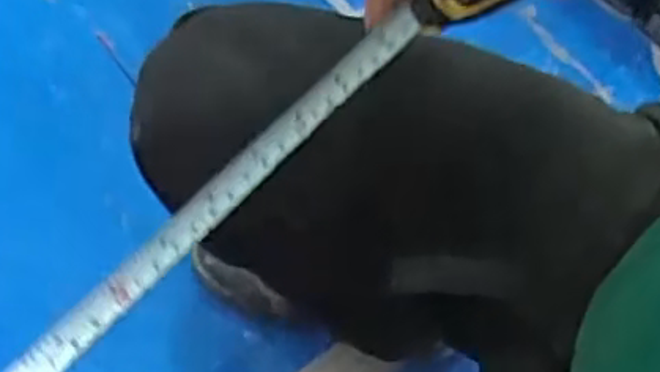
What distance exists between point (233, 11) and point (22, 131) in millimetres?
583

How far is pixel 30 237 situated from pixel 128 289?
0.707 m

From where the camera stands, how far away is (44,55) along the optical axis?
109.4cm

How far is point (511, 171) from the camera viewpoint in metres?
0.561

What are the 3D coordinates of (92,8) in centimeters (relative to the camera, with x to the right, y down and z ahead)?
(-29.5, -22.0, 112.8)

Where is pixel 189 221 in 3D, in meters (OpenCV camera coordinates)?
(-0.051, 0.013, 0.331)

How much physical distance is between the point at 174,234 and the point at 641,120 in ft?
1.202

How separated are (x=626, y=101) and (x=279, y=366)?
528 mm

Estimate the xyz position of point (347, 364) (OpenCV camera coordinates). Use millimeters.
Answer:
(15, 180, 940)

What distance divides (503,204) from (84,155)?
60.9 cm

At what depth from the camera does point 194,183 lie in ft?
1.684

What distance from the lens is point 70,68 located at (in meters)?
1.082

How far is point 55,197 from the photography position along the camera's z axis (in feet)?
3.295

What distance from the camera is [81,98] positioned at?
1066mm

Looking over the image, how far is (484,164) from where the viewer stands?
55.7 centimetres

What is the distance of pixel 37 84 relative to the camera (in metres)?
1.066

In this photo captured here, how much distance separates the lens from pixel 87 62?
1089 millimetres
